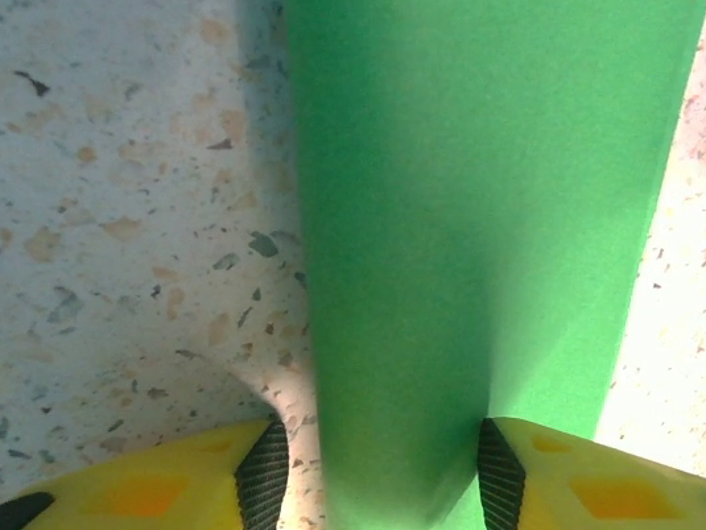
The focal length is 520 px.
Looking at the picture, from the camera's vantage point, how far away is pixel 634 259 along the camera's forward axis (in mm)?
120

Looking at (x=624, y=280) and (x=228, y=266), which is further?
(x=624, y=280)

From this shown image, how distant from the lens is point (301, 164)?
7.4cm

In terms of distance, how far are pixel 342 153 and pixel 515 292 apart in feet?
0.15

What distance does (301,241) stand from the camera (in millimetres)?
80

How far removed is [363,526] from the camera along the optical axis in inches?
4.07

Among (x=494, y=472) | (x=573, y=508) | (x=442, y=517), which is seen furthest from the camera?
(x=442, y=517)

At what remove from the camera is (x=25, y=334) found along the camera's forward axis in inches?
2.66

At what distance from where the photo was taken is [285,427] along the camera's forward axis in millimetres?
94

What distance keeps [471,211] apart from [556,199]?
2.1 centimetres

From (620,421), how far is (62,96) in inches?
6.43

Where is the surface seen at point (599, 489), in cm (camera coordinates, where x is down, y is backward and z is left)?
(3.1, -6.9, -3.3)

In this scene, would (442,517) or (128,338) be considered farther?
(442,517)

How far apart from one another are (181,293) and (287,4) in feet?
0.14

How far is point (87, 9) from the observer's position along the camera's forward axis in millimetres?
57

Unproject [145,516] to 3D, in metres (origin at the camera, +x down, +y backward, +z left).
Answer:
(0.030, -0.063, 0.025)

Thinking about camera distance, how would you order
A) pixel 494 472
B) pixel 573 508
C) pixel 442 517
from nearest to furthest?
1. pixel 573 508
2. pixel 494 472
3. pixel 442 517

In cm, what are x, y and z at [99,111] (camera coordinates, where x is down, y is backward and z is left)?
(-1.8, -6.1, 3.0)

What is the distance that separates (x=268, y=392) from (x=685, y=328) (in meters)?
0.13

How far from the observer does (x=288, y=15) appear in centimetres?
6.6

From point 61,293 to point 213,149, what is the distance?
0.03 meters

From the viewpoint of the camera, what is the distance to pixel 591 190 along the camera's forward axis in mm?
99

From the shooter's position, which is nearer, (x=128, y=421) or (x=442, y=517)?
(x=128, y=421)
